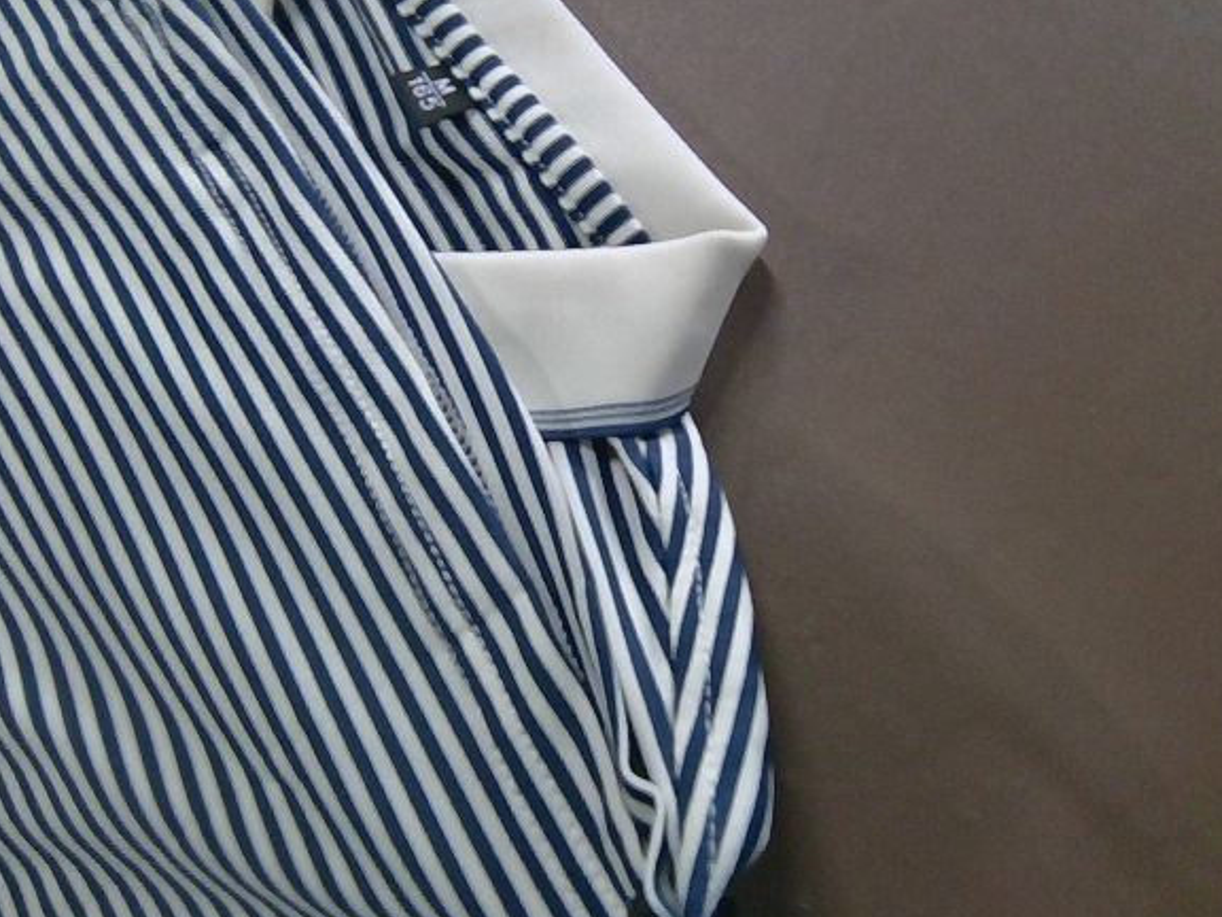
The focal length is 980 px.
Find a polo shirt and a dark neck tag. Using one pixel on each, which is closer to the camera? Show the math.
Polo shirt: at (338, 603), depth ≈ 20.0 cm
Dark neck tag: at (433, 94), depth ≈ 22.2 cm
Depths: 20.0 < 22.2
Closer to the camera: polo shirt
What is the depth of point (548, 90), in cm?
22.1
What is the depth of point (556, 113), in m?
0.219
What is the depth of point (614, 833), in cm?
18.4
